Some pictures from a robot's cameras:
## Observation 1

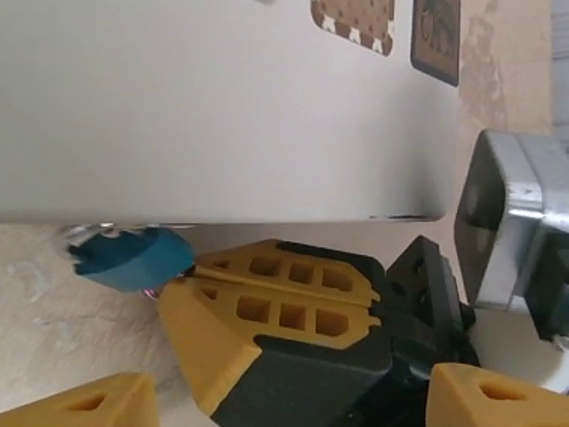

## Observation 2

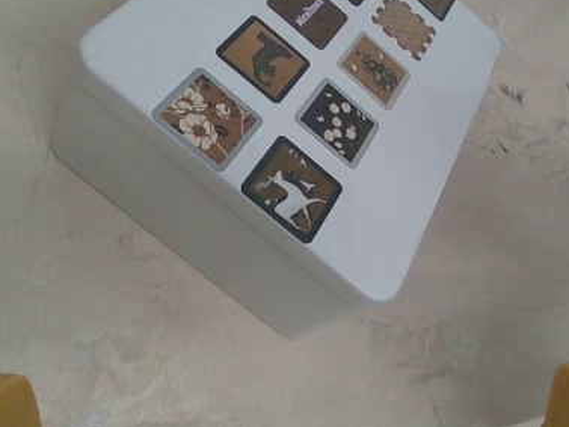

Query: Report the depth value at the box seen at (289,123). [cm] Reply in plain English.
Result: Measured from the camera, the box seen at (289,123) is 27.8 centimetres away.
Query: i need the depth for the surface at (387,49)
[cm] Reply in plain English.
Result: The camera sees the surface at (387,49) at a depth of 33.6 centimetres.
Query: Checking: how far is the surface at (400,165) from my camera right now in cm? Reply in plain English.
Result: Relative to the camera, the surface at (400,165) sits at a depth of 30.3 centimetres.
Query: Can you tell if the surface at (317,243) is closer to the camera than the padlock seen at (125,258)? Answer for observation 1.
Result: no
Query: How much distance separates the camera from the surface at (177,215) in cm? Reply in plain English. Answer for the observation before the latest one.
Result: From the lens, the surface at (177,215) is about 11.0 centimetres away.
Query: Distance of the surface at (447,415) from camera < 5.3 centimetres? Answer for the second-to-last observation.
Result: no
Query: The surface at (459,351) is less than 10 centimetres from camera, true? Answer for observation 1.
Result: no
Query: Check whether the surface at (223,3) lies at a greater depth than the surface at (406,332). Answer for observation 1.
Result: no
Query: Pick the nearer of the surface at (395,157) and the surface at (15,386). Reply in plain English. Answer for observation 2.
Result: When the surface at (395,157) and the surface at (15,386) are compared by distance to the camera, the closer is the surface at (15,386).
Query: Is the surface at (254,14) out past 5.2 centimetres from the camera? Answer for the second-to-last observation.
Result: yes
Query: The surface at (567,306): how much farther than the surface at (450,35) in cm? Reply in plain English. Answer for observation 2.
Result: Subtracting the depth of the surface at (450,35) from that of the surface at (567,306) gives 7.9 centimetres.
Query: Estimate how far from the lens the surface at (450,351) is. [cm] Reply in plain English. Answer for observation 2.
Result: Looking through the camera, the surface at (450,351) is about 38.0 centimetres away.
